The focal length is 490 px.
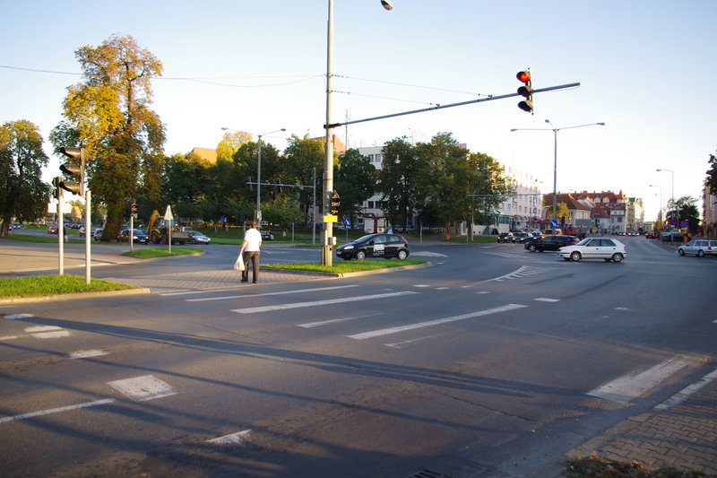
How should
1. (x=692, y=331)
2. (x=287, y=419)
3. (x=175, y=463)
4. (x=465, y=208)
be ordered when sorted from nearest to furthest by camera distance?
(x=175, y=463) < (x=287, y=419) < (x=692, y=331) < (x=465, y=208)

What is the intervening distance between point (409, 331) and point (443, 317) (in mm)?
1537

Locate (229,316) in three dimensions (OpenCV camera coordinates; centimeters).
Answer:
(-244, 146, 919)

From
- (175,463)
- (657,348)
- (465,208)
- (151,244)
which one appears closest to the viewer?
(175,463)

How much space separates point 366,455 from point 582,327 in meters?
6.49

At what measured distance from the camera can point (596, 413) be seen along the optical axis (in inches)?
184

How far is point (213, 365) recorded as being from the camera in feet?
19.3

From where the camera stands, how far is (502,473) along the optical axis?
348 cm

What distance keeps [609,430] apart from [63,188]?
13.9 m

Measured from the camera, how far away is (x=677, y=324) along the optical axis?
9406 millimetres

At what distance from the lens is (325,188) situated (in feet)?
63.9

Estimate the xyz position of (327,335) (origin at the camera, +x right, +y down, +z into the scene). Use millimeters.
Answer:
(-488, 1527, 7652)

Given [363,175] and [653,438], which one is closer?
[653,438]

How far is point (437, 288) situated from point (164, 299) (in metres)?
7.51

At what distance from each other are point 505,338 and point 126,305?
7.71m

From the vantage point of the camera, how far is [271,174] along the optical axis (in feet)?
253

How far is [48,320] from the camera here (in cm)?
843

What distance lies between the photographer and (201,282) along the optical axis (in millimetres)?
14953

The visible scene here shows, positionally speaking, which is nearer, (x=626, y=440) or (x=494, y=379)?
(x=626, y=440)

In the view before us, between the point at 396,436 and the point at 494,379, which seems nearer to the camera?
the point at 396,436

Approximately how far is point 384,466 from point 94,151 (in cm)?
4201

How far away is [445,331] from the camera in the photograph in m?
8.20

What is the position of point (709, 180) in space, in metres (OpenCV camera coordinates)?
(26.40, -4.38, 36.50)
